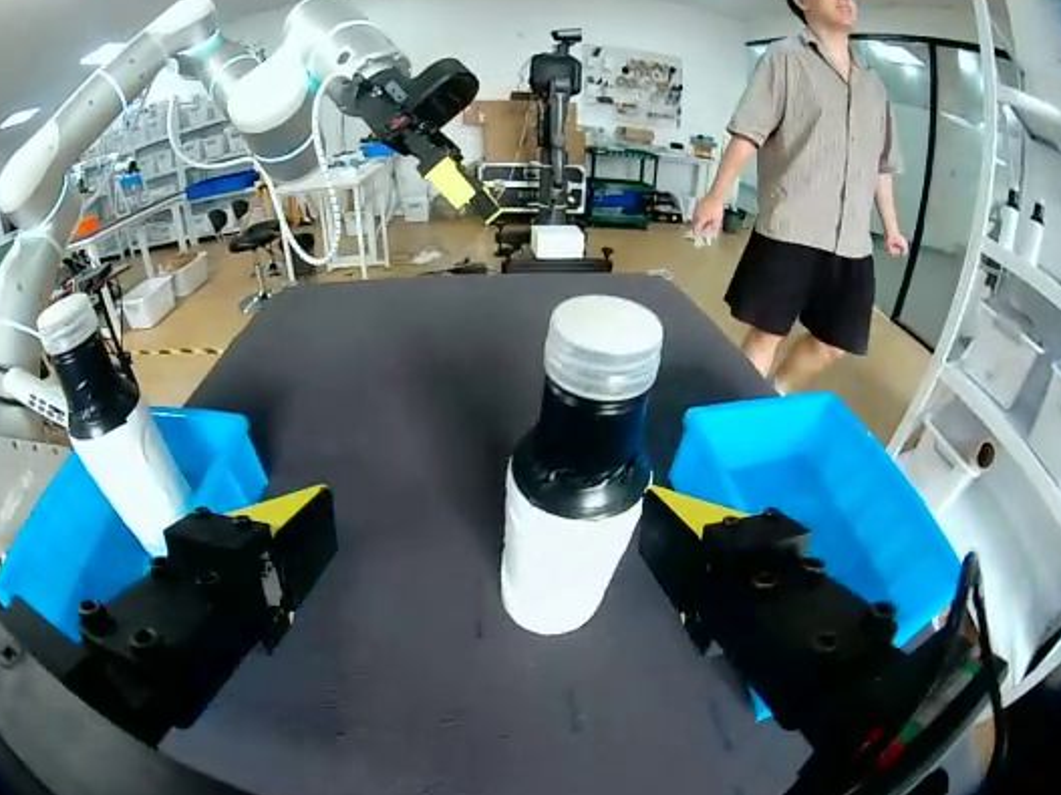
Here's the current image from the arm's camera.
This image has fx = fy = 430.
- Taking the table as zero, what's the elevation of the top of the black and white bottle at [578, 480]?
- Approx. 7.8 inches
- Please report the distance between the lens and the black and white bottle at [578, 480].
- Approx. 6.0 inches
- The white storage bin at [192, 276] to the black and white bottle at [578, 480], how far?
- Approx. 134.2 inches
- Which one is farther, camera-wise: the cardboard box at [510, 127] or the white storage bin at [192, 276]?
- The cardboard box
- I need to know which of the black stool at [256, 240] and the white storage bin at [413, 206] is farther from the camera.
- The white storage bin
